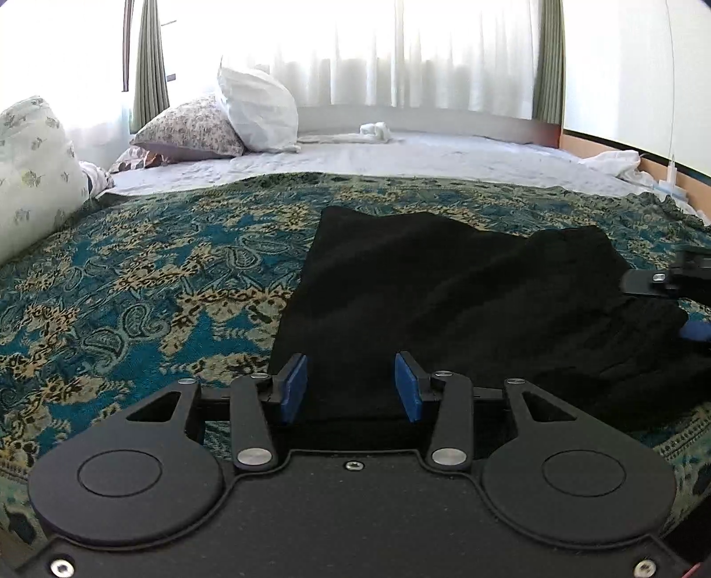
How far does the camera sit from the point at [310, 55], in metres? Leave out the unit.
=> 1.41
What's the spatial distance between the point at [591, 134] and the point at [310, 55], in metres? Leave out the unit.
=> 1.46
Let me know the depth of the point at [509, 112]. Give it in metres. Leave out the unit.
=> 1.56
